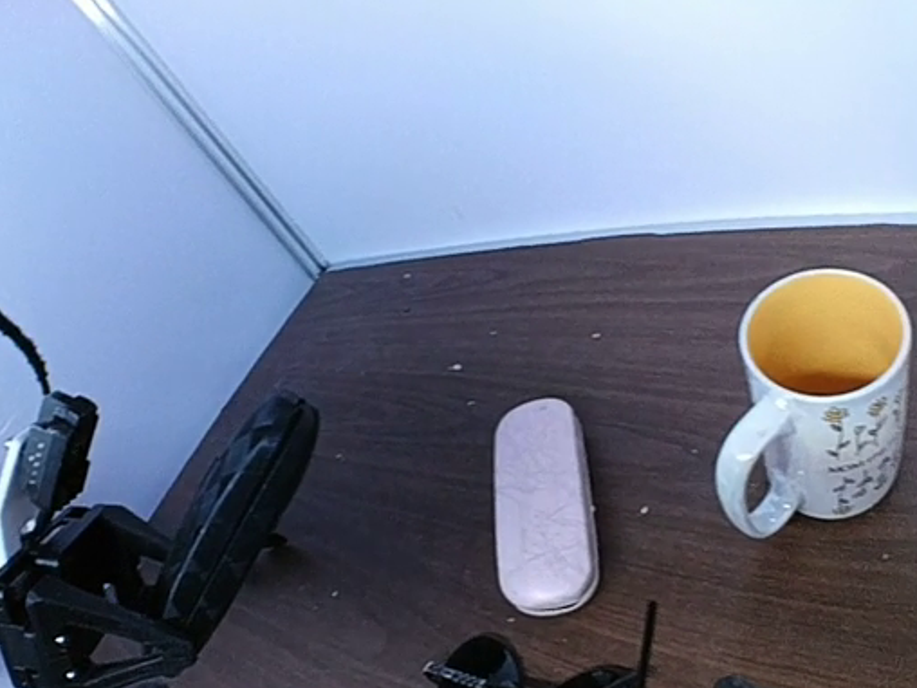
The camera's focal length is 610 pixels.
**Give me the width of the pink case, please. (in cm) A rough figure will do. Leave out the unit.**
6

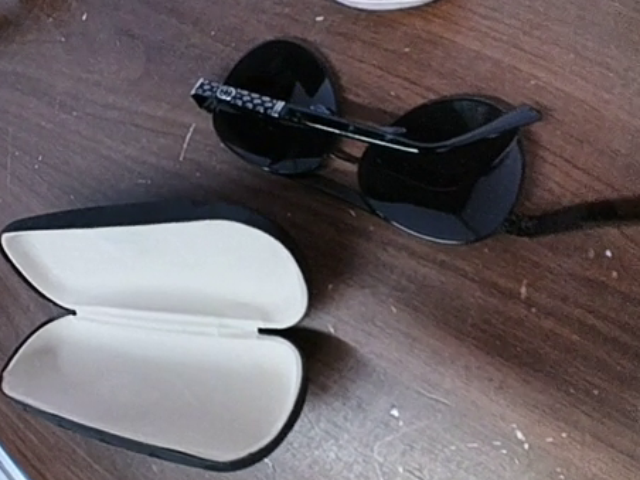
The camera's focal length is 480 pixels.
**Give me the width of the case located at x=164, y=364, please. (in cm) A rough figure will do. Leave out the unit.**
9

